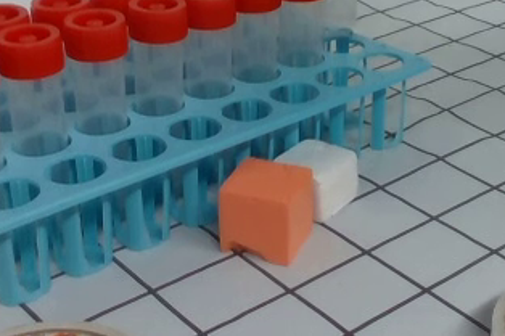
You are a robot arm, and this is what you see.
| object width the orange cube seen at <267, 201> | 5 centimeters. |
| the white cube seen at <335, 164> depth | 51 centimeters. |
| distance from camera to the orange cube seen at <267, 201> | 47 centimeters. |
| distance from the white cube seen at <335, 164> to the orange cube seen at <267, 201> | 6 centimeters. |
